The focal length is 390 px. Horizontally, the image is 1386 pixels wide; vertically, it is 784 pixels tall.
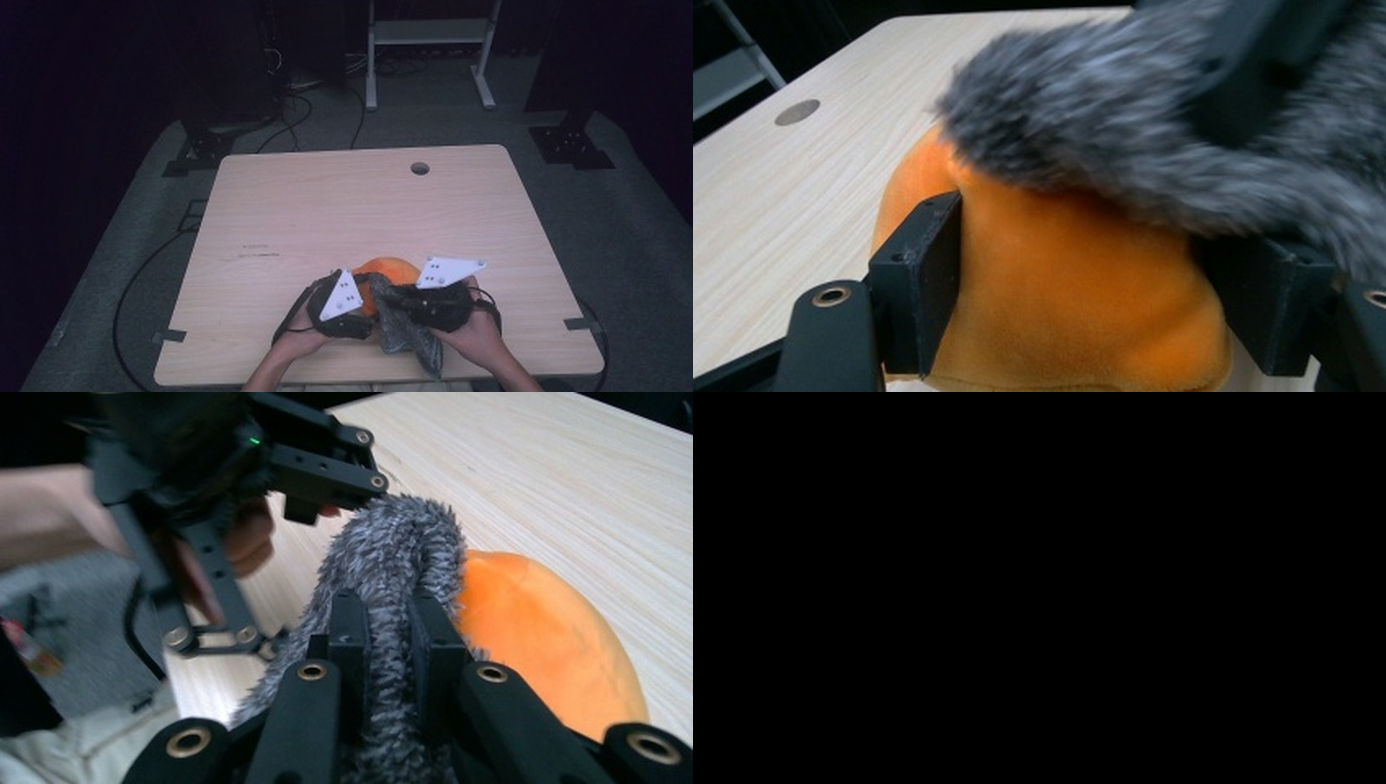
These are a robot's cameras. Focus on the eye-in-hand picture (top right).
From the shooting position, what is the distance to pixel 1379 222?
0.077 meters

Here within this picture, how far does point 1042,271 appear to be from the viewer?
3.16 inches

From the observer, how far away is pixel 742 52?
1644 mm

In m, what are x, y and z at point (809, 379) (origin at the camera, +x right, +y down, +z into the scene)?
(-0.029, 0.023, 0.049)

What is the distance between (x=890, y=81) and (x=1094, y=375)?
0.420m

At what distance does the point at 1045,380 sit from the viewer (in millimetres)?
83

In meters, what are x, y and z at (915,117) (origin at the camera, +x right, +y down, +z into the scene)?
(-0.115, -0.072, 0.357)

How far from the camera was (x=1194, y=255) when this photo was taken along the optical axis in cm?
8.4

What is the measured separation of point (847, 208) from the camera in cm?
28.5

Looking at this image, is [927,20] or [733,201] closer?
[733,201]

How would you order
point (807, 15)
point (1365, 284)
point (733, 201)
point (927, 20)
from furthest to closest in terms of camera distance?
point (807, 15)
point (927, 20)
point (733, 201)
point (1365, 284)

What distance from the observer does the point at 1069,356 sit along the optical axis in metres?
0.079

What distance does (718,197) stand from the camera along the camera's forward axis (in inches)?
13.06

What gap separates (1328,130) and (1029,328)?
0.077 meters

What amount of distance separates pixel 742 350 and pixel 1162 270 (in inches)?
9.64

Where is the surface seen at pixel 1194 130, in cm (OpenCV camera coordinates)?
(2.8, -1.2, 6.8)

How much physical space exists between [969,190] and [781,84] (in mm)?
2099

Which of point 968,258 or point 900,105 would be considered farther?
point 900,105

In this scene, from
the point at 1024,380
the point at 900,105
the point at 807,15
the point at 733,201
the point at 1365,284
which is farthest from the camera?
the point at 807,15

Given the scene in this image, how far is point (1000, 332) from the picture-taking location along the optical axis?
0.084 metres

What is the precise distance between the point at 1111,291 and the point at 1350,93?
0.067 meters

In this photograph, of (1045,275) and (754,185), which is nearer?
(1045,275)
